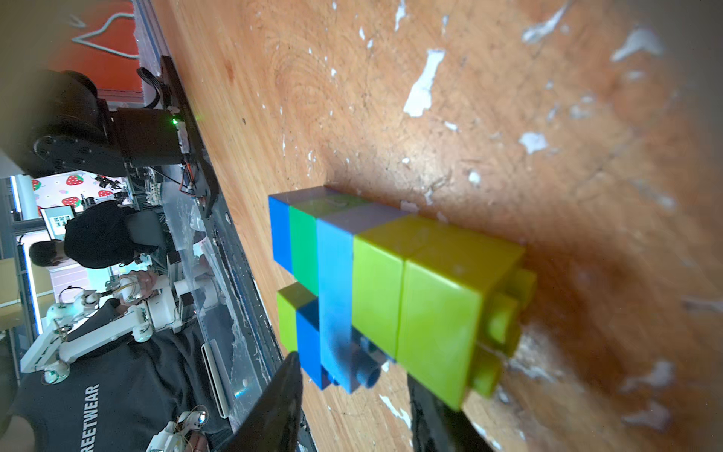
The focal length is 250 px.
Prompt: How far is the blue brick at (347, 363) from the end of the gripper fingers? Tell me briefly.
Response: From the end effector fingertips to the blue brick at (347, 363) it is 5 mm.

